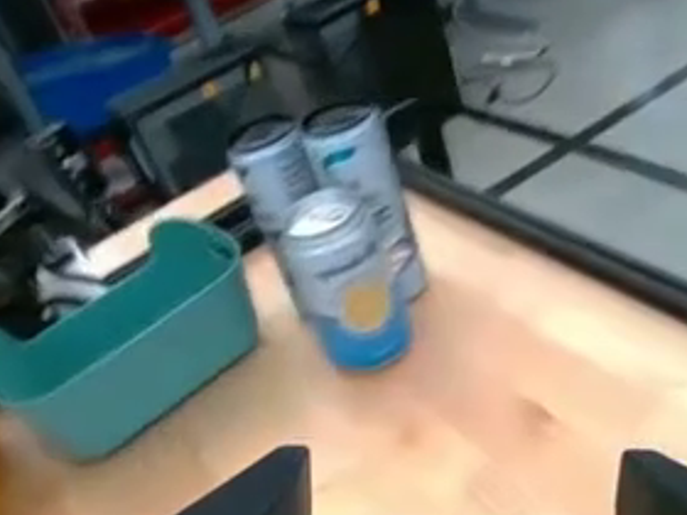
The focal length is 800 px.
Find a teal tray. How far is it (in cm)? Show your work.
Position in the image: (104, 371)
Endpoints: (14, 410), (241, 273)
Size in pixels = sqrt((241 - 14)^2 + (410 - 273)^2) = 265 px
Real size: about 18.3 cm
Depth = focal length * real size / size in pixels = 800 * 18.3 / 265 = 55.2 cm
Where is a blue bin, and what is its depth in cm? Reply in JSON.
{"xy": [77, 74], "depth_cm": 267.5}
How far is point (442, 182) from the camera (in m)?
0.737
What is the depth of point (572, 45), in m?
3.109
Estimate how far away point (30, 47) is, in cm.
321.0
